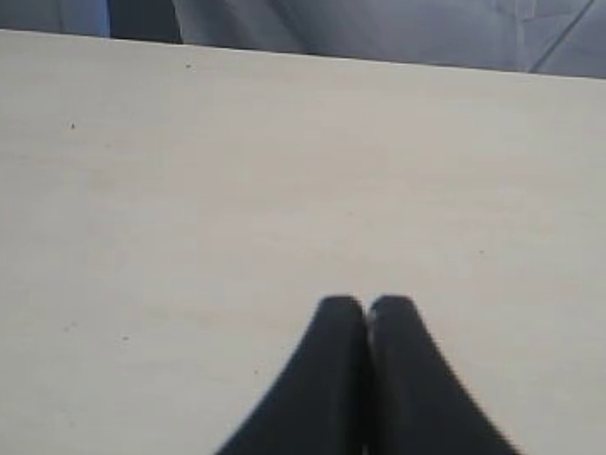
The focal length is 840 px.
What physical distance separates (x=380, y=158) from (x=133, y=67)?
22.3 cm

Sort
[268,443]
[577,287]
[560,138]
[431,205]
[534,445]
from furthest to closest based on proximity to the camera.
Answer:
[560,138], [431,205], [577,287], [534,445], [268,443]

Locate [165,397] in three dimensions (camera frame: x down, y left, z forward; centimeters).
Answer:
(7.2, 5.8, 37.9)

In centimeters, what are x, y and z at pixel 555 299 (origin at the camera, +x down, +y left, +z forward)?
(3.7, -13.1, 43.8)

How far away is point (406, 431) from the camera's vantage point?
83 mm

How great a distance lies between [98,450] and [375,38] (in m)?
0.577

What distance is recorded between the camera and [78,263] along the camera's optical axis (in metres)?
0.453

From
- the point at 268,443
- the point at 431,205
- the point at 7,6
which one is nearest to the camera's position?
the point at 268,443

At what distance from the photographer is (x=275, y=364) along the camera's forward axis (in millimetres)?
395

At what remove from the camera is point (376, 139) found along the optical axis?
57.2cm

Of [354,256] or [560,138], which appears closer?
[354,256]

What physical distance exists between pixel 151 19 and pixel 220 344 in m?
0.689

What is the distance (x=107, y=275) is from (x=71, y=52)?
29.3cm

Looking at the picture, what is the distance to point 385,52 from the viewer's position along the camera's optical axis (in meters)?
0.844

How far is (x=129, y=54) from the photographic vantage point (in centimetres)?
67.5

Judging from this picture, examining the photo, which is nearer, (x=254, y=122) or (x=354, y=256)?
(x=354, y=256)

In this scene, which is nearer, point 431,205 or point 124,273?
point 124,273

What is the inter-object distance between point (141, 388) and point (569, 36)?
22.67 inches

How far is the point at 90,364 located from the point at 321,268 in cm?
12.6

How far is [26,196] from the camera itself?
505 mm

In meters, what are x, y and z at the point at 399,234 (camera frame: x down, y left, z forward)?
(0.004, -0.055, 0.482)

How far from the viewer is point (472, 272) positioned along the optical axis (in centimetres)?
45.5

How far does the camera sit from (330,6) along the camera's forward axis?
2.753ft
